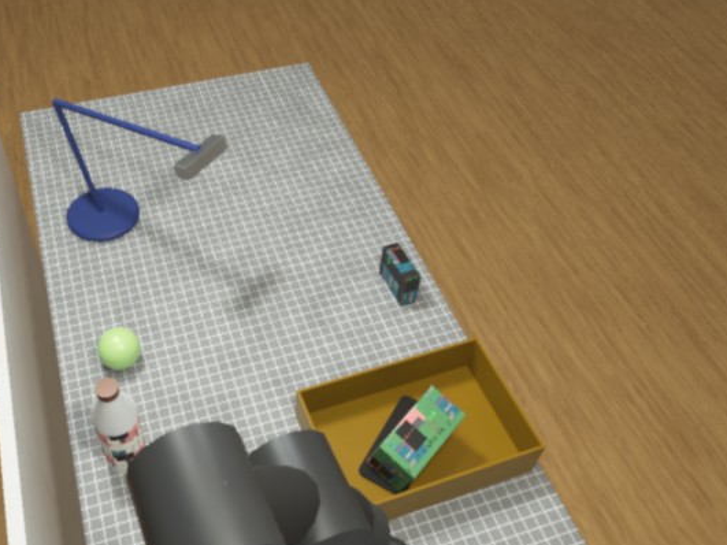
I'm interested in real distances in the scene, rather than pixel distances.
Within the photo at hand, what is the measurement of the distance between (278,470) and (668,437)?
1.679 m

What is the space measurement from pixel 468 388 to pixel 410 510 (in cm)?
23.8

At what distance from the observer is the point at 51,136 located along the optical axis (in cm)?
157.3

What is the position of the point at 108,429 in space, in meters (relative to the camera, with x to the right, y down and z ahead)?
(-0.339, 0.210, 1.014)

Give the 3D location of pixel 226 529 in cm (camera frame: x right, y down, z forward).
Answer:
(-9.2, 17.3, 52.1)

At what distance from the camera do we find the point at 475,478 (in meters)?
1.115

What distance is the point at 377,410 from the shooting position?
1.221 metres

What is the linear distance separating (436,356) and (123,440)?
1.596 ft

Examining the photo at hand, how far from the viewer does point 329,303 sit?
1353mm

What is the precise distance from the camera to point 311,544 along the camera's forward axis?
64.5 centimetres

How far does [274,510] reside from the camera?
0.596 meters

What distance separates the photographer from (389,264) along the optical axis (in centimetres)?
135.3

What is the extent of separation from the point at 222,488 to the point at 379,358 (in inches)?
29.82

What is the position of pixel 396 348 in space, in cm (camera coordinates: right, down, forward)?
(5.3, 12.6, 130.4)

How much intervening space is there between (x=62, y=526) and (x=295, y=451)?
0.756 metres

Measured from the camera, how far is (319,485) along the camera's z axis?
0.677 meters

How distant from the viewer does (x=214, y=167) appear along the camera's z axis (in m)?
1.552
